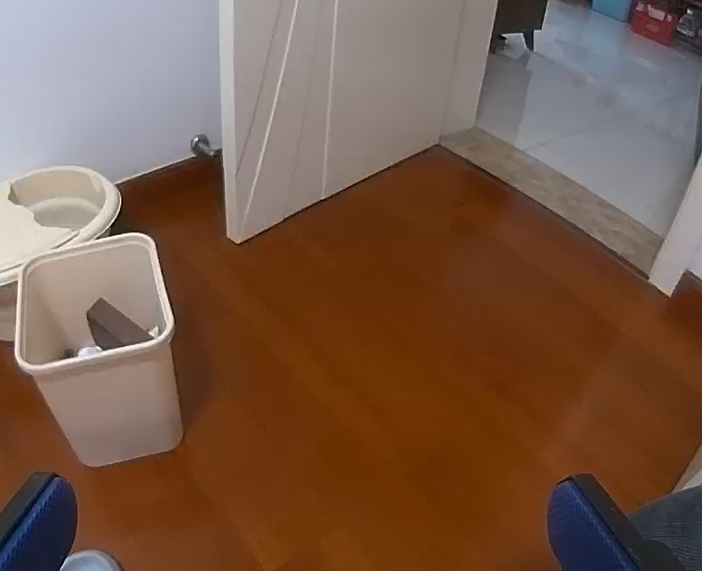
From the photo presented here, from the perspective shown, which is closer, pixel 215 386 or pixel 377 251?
pixel 215 386

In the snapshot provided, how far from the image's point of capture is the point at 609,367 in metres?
1.126

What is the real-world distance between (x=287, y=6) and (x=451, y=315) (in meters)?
0.701

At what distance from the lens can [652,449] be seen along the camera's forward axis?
38.32 inches

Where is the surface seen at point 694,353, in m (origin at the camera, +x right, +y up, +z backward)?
(0.822, -0.150, -1.200)

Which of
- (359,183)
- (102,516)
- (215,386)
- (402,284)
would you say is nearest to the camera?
(102,516)

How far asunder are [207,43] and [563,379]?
1.075 meters

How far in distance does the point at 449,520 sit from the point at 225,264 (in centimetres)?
70.3

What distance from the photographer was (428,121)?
1.673 metres

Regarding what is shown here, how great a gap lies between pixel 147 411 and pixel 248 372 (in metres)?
0.257

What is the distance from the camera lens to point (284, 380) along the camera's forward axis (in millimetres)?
994

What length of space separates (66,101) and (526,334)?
108.6 centimetres

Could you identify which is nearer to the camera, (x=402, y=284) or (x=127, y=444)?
(x=127, y=444)

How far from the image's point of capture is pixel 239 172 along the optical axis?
1157 mm

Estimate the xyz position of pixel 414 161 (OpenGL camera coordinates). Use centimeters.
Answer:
(18.9, 36.4, -167.0)

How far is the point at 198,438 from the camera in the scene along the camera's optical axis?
878 millimetres

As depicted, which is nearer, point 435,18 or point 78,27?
point 78,27

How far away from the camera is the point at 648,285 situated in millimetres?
1374

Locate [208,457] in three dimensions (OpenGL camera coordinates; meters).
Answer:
(-0.221, -0.268, -0.855)

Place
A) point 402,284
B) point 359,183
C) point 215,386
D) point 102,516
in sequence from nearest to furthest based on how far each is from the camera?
point 102,516, point 215,386, point 402,284, point 359,183

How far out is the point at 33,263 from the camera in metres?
0.776

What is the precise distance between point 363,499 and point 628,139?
1985 mm

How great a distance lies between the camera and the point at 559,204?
160.9 centimetres
